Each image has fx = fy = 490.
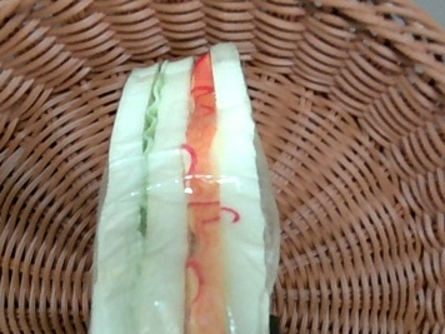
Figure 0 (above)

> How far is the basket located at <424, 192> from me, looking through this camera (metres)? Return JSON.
{"value_m": 0.21}
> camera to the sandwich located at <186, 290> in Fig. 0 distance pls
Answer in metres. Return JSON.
{"value_m": 0.13}
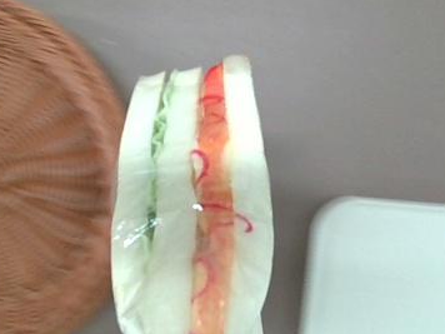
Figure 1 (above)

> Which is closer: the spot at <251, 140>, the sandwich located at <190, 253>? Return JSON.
{"value": "sandwich located at <190, 253>"}
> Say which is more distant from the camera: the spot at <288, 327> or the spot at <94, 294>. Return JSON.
{"value": "spot at <288, 327>"}
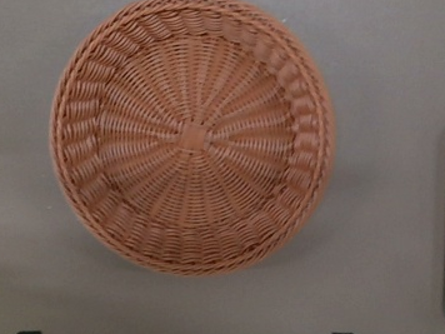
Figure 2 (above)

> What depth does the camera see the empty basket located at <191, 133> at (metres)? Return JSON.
{"value_m": 0.54}
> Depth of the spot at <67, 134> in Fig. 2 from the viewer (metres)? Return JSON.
{"value_m": 0.51}
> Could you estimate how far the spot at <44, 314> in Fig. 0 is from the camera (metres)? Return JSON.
{"value_m": 0.22}
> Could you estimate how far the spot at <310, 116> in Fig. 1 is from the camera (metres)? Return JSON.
{"value_m": 0.41}
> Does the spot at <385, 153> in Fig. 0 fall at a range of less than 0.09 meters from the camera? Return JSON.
{"value": false}
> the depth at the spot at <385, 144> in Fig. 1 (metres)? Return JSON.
{"value_m": 0.41}
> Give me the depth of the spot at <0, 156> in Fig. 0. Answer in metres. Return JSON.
{"value_m": 0.22}
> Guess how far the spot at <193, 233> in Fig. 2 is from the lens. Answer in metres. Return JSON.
{"value_m": 0.55}
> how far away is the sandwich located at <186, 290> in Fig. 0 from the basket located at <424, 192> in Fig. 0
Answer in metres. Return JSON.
{"value_m": 0.13}
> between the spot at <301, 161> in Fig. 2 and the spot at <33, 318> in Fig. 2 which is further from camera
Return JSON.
{"value": "spot at <33, 318> in Fig. 2"}
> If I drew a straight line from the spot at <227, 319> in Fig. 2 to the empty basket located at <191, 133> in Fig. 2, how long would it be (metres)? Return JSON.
{"value_m": 0.24}
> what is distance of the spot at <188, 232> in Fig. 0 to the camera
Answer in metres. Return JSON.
{"value_m": 0.14}
